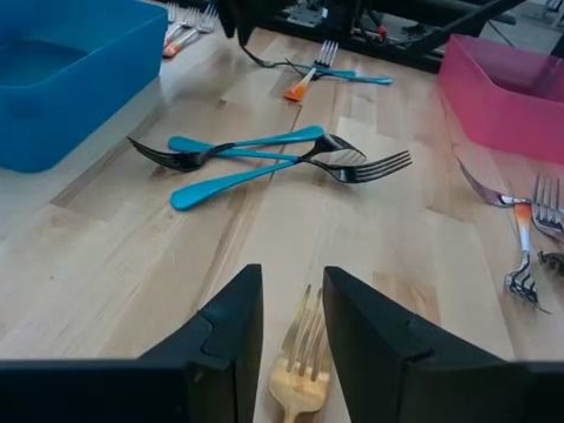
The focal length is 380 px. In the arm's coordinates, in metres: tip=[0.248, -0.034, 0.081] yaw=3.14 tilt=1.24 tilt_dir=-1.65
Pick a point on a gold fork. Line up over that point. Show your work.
Gold fork: at (300, 360)
Spot straight below the gripper: (239, 421)
Offset right in the picture ≈ 0.031 m
Offset up in the picture ≈ 0.032 m
Picture right, in the arm's axes = (cos(yaw), sin(yaw)) = (cos(3.14), sin(3.14)) = (-1.000, 0.002)
Picture up, in the arm's axes = (-sin(yaw), cos(yaw)) = (-0.002, -1.000)
Move = offset right × picture right + offset up × picture up = 0.031 × (-1.000, 0.002) + 0.032 × (-0.002, -1.000) = (-0.031, -0.032) m
Goal = tip + move = (0.248, -0.034) + (-0.031, -0.032) = (0.217, -0.066) m
Distance to move = √((-0.031)² + (-0.032)²) = 0.045 m
Lined up before the move (within 0.02 m)? 0.045 ≥ 0.02, so no
